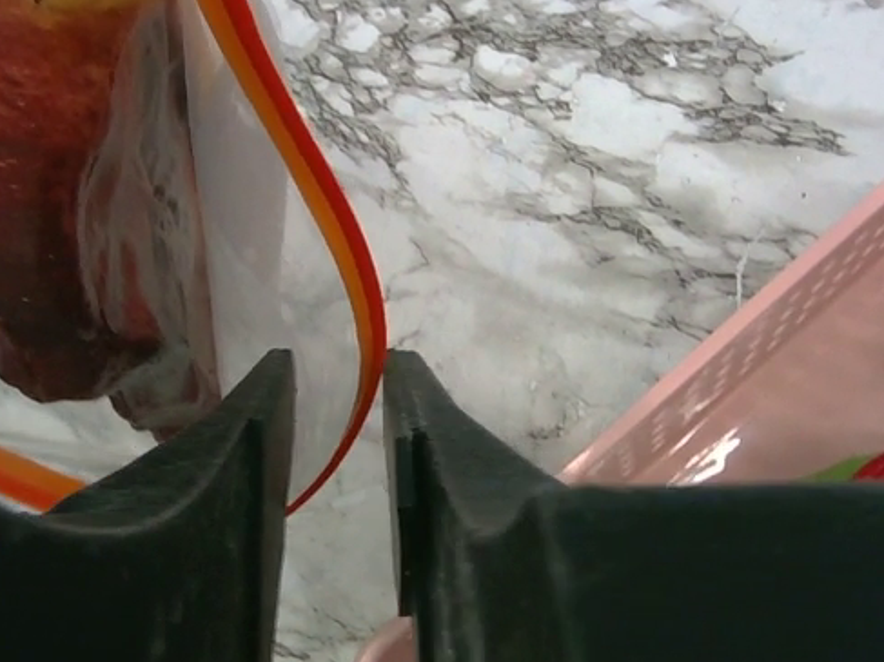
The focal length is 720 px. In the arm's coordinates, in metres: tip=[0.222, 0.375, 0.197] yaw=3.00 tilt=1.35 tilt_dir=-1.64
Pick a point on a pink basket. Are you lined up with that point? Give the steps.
Pink basket: at (826, 370)
Where the gripper would land, going straight down: (482, 495)
Gap right in the image ≈ 0.141 m
Gap up in the image ≈ 0.037 m
Image right, in the arm's axes = (cos(yaw), sin(yaw)) = (cos(3.00), sin(3.00)) = (-0.990, 0.141)
Image up, in the arm's axes = (-sin(yaw), cos(yaw)) = (-0.141, -0.990)
Move = gap right * image right + gap up * image up = 0.141 * (-0.990, 0.141) + 0.037 * (-0.141, -0.990) = (-0.145, -0.017) m
Goal = tip + move = (0.222, 0.375) + (-0.145, -0.017) = (0.077, 0.358) m
Distance to move = sqrt((-0.145)^2 + (-0.017)^2) = 0.146 m
Lined up (within 0.02 m)? 0.146 >= 0.02, so no
